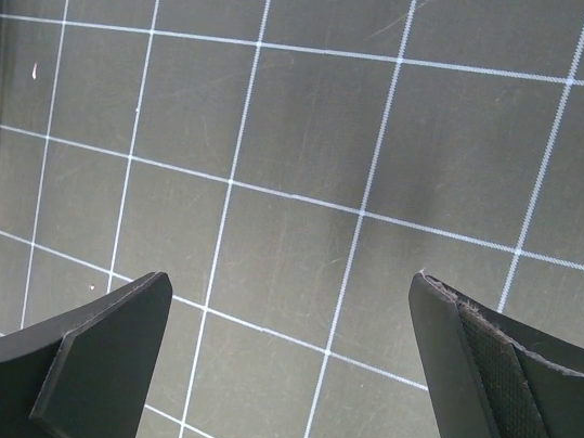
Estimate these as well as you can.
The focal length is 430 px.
camera depth of the spot at pixel (x=221, y=432) - 35.2 centimetres
the spot at pixel (x=18, y=87) depth from viewpoint - 42.6 centimetres
depth at the spot at pixel (x=268, y=85) - 32.8 centimetres
the spot at pixel (x=360, y=185) camera depth - 30.4 centimetres
the spot at pixel (x=331, y=101) depth estimate - 31.1 centimetres
the spot at pixel (x=358, y=187) depth (from camera) - 30.5 centimetres
the spot at pixel (x=574, y=33) distance from lens - 25.5 centimetres
line length the spot at pixel (x=360, y=185) to the spot at pixel (x=574, y=33) - 15.8 centimetres
